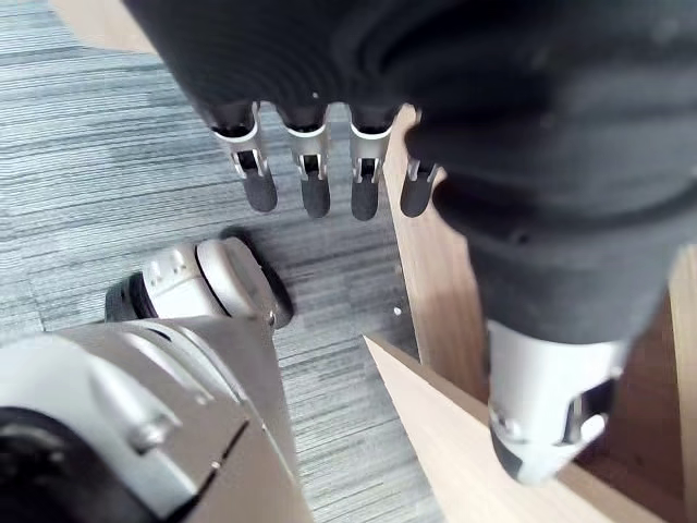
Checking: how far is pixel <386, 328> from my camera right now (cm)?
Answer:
Roughly 63.6 centimetres.
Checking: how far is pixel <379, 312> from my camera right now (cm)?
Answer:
Roughly 63.1 centimetres.
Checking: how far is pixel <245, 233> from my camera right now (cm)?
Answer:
Roughly 55.9 centimetres.
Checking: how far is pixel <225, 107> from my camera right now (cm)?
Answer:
Roughly 8.9 centimetres.
